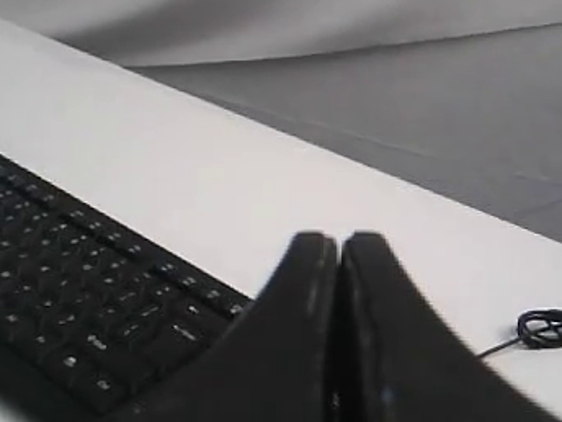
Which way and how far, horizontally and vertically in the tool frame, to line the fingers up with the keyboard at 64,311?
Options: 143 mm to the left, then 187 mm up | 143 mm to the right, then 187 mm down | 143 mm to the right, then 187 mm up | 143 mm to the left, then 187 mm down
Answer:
143 mm to the left, then 187 mm down
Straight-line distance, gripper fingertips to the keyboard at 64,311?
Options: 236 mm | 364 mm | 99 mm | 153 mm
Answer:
364 mm
